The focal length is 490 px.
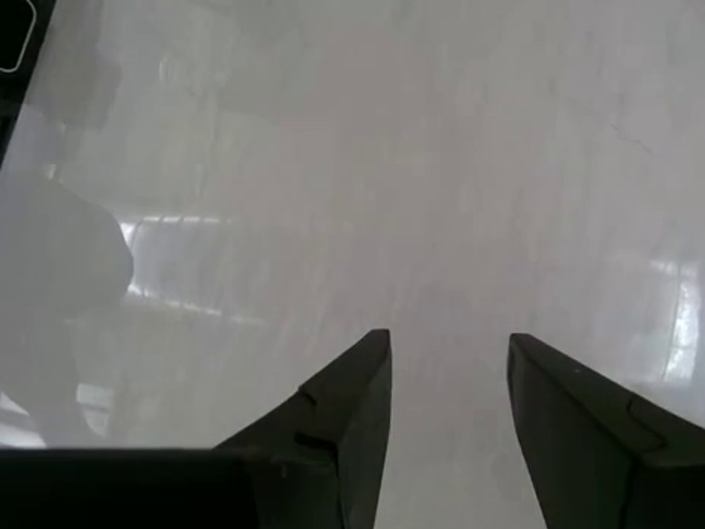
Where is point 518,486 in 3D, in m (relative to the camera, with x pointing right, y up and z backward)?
(0.061, -0.080, -0.169)

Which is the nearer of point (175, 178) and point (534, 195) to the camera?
point (534, 195)

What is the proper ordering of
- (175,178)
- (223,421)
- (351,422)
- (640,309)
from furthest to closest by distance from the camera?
(175,178)
(223,421)
(640,309)
(351,422)

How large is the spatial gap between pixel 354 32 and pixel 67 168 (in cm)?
17.6

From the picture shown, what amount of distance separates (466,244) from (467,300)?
0.02m

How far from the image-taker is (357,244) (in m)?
0.22

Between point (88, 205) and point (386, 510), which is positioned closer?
point (386, 510)

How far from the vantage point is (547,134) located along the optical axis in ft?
0.66

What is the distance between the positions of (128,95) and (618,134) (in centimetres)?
25.6

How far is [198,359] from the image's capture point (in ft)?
0.74

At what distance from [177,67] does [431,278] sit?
18.9 cm

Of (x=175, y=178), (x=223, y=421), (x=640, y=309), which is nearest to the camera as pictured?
(x=640, y=309)

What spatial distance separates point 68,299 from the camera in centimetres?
26.1

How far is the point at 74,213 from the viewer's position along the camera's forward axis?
27.5cm

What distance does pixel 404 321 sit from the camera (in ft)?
0.65

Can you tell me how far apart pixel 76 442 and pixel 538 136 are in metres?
0.25

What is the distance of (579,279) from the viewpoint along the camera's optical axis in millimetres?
180

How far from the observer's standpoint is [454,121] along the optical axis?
21.5 centimetres

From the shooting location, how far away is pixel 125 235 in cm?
26.0

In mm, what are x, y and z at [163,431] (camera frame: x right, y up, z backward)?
(-83, -74, -223)

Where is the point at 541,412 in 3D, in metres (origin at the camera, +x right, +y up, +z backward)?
(0.032, -0.025, -0.078)

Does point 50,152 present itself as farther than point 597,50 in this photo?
Yes

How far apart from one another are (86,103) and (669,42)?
0.995 feet
